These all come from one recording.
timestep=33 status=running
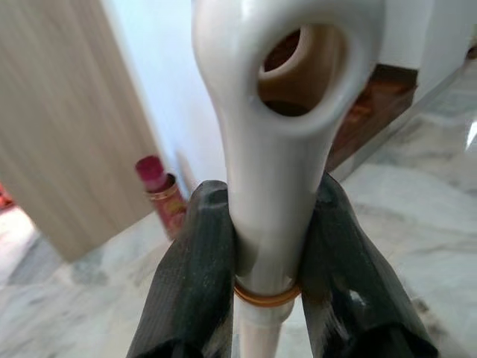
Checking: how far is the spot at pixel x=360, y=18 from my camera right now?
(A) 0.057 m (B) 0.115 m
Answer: A
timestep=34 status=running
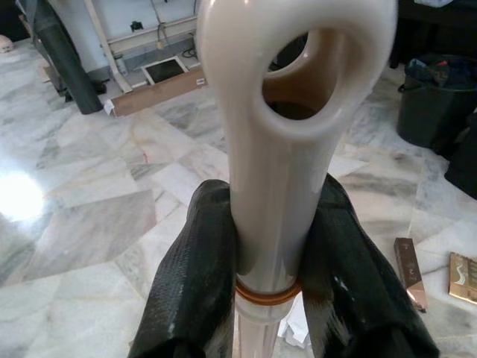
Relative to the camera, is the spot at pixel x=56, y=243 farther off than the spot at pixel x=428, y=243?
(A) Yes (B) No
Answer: A
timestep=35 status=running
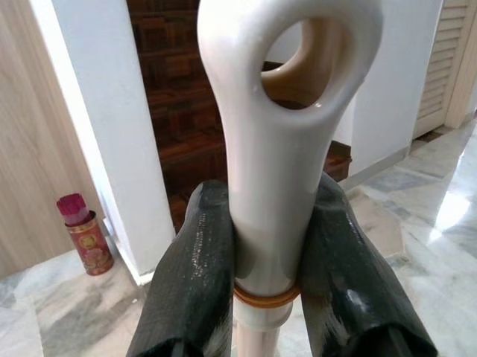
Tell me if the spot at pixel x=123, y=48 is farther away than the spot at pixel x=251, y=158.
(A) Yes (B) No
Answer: A
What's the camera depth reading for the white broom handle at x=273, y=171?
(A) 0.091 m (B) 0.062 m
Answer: B
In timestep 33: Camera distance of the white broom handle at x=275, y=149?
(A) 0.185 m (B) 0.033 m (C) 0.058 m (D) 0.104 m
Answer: C
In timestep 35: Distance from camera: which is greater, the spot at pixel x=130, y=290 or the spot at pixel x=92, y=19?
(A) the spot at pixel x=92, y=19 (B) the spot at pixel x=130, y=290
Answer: B
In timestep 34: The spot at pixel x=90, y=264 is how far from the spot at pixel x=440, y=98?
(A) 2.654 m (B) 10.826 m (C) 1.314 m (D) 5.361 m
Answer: C
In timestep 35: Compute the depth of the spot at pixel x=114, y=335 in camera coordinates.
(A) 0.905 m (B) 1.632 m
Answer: A
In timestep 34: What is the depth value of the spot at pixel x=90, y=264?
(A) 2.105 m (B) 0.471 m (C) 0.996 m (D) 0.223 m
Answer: C
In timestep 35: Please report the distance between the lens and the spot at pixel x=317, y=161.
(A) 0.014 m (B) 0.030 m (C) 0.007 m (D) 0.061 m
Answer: D
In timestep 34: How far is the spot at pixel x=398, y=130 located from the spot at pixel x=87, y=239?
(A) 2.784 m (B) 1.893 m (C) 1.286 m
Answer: C
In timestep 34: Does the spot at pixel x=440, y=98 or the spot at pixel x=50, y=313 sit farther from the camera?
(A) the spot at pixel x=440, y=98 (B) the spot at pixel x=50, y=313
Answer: A
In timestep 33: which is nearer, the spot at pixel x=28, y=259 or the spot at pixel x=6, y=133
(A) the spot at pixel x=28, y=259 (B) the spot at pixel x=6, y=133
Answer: B
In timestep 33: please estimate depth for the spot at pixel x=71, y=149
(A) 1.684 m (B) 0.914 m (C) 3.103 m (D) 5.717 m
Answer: B
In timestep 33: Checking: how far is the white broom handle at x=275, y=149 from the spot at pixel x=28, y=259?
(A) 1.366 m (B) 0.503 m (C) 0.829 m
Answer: A
